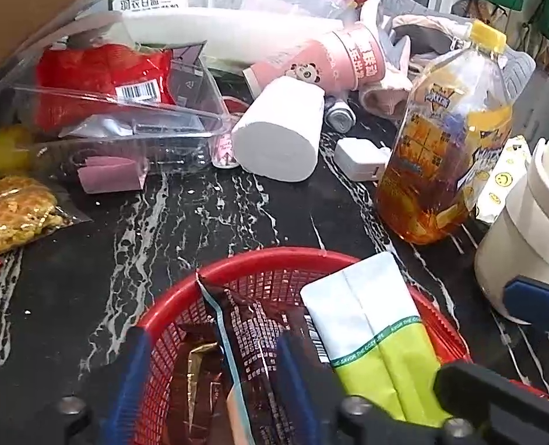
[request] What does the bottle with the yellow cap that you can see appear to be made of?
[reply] Clear plastic
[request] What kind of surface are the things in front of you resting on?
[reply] A black, marble-patterned tabletop with white veins
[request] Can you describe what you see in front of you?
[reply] A red basket holding brown packets and a green-and-white pouch sits close to me, with parts of a gripper in view at the bottom and right. Behind it are a white roll, a bottle of amber liquid with a yellow cap, a pink cylindrical container with a cartoon face, and a clear container with a red packet. The area is cluttered, with more packages and fabric toward the back.
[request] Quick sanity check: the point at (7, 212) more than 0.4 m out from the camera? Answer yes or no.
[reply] no
